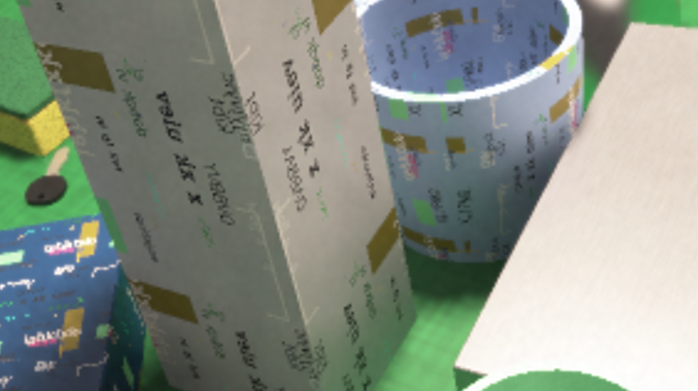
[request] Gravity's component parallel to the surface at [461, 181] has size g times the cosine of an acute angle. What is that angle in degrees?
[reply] 4
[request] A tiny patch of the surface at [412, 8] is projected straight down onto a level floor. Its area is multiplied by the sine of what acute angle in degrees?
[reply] 1
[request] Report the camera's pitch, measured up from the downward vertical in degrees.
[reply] 50
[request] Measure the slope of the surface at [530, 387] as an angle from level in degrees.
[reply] 82
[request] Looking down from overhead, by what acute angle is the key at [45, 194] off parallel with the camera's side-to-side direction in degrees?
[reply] 84
